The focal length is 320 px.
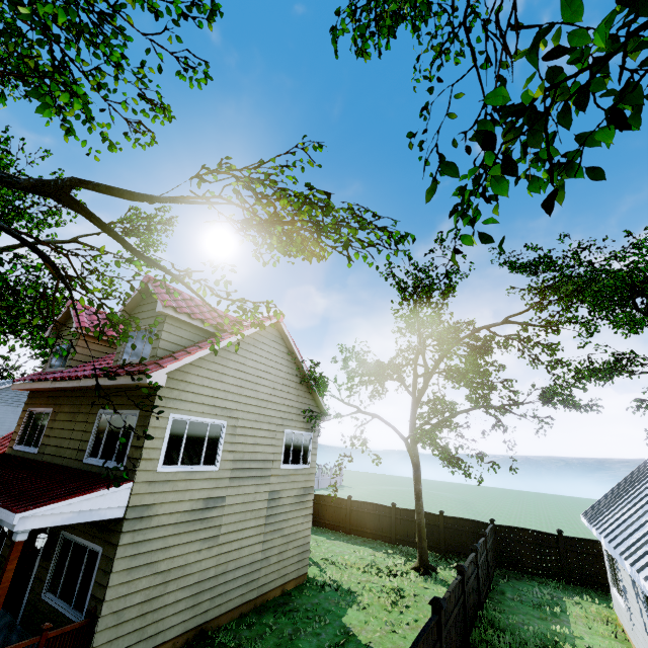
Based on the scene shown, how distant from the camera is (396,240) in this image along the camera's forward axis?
17.5ft

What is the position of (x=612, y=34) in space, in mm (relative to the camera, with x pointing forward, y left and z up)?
(1935, -1720, 1726)

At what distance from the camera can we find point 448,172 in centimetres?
236

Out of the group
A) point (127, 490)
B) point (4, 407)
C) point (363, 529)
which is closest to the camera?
point (127, 490)

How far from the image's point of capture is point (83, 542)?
25.2 ft

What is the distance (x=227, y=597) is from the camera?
9336 millimetres

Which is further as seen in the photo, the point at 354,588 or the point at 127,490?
the point at 354,588

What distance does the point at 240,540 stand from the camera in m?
10.0

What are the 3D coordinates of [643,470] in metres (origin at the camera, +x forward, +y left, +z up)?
(11.62, -11.46, -5.25)

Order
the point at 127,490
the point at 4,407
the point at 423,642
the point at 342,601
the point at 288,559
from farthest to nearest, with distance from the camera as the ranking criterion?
the point at 4,407 → the point at 288,559 → the point at 342,601 → the point at 127,490 → the point at 423,642

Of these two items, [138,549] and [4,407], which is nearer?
[138,549]

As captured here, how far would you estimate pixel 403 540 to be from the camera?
1827cm

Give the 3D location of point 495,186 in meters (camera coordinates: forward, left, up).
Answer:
(2.21, -1.17, 0.93)

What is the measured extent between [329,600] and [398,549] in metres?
8.08

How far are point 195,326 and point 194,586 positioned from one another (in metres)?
7.02

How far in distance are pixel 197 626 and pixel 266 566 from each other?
8.94 feet

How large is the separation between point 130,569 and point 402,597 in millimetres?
9562

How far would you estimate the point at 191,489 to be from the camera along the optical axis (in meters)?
8.78

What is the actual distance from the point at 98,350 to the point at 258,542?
352 inches

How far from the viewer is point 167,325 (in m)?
9.23

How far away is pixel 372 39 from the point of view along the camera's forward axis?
8.85 metres

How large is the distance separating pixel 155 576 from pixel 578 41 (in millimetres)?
11053
